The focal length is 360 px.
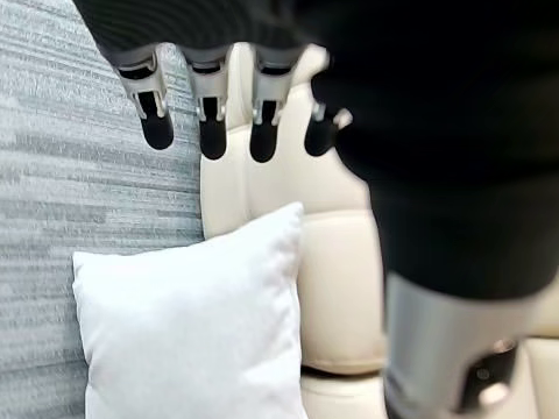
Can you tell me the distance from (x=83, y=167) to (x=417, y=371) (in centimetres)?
65.3

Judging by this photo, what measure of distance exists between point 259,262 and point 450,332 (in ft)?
1.281

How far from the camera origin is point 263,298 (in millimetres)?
427

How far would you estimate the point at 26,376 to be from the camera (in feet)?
1.659

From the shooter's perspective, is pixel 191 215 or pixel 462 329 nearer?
pixel 462 329

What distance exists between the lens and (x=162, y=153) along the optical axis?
0.703m

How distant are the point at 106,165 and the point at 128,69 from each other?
1.874 feet

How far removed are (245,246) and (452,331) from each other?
419 millimetres

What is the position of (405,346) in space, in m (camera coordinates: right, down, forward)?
(0.024, 0.026, 0.070)

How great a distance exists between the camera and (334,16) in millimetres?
56

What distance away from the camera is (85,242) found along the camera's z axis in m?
0.586

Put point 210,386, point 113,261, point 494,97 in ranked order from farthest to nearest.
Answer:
point 113,261, point 210,386, point 494,97

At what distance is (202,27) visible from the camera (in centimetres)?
8.3

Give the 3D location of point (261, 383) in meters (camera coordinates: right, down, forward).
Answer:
(-0.021, 0.198, 0.413)

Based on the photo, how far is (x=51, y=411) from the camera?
0.516m

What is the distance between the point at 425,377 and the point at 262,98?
120 mm

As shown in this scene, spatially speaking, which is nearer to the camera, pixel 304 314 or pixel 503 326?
pixel 503 326

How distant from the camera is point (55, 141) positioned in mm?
588

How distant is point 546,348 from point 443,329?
922 mm

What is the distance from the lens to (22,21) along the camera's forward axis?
23.05 inches

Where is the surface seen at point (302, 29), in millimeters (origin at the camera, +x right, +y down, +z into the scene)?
(4, -31, 63)

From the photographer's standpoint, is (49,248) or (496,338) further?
(49,248)

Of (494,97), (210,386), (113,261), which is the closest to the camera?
(494,97)
